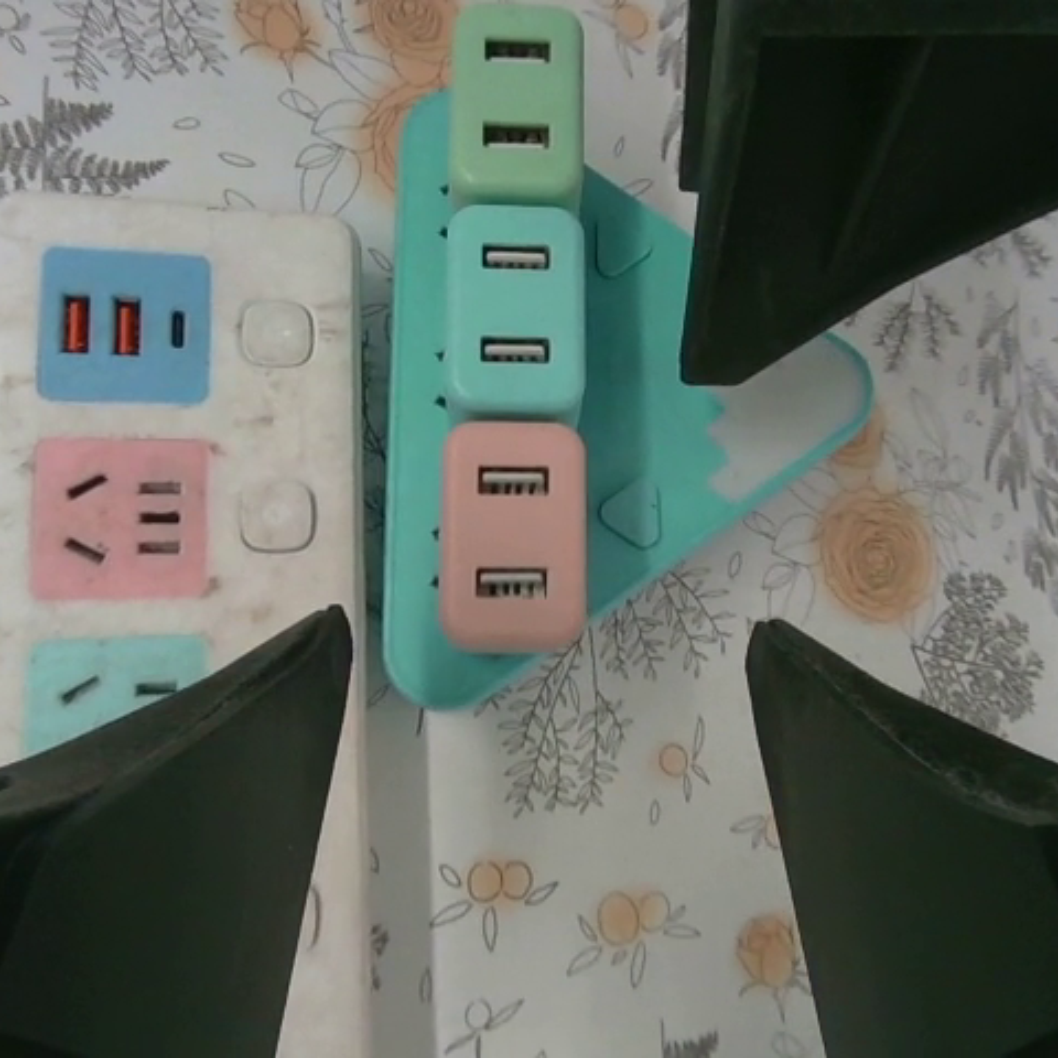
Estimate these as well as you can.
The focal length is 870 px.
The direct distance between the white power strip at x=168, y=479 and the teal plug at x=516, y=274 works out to 87 mm.
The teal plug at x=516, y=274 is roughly 25 mm across.
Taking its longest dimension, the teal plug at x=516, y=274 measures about 41 mm.
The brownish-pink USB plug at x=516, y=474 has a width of 26 mm.
